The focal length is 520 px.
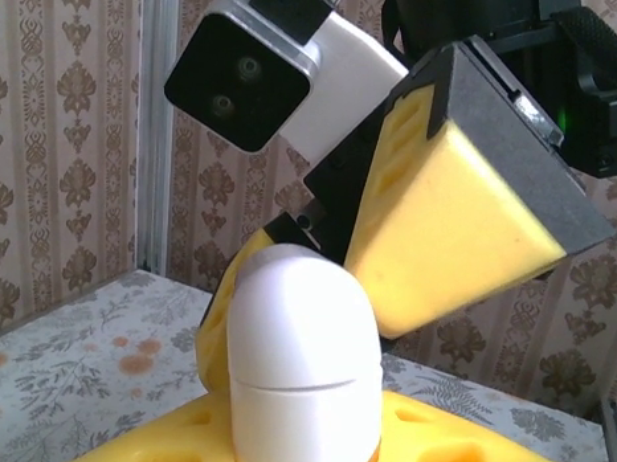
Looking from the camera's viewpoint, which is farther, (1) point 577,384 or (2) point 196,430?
(1) point 577,384

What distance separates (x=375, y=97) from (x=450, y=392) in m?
0.562

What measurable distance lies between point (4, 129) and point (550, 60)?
24.15 inches

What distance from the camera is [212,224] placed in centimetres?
86.3

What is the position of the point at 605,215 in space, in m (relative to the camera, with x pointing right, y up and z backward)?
(0.357, 0.019, -0.627)

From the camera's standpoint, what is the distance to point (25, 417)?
51.0 centimetres

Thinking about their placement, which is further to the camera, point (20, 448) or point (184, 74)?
point (20, 448)

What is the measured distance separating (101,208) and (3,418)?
370 mm

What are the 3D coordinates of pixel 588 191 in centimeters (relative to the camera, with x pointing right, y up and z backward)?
(33.8, 4.8, -62.8)

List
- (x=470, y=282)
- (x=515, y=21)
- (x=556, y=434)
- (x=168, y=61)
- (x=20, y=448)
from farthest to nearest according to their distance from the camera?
1. (x=168, y=61)
2. (x=556, y=434)
3. (x=20, y=448)
4. (x=515, y=21)
5. (x=470, y=282)

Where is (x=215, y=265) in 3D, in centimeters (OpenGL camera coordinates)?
(-16.1, -5.9, -88.4)

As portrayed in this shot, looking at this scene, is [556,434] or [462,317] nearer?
[556,434]

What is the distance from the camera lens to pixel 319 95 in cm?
17.7

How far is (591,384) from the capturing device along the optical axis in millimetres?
685

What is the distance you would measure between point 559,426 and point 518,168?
2.047 ft

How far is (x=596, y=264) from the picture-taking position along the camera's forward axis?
2.115 ft

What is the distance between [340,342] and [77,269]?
2.626ft

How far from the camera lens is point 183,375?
2.006 ft

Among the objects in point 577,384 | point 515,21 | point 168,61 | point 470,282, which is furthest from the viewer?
point 168,61

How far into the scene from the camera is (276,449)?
6.3 cm

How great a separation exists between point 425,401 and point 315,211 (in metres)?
0.505

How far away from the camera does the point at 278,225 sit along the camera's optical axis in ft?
0.596

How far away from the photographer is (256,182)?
80.7 cm
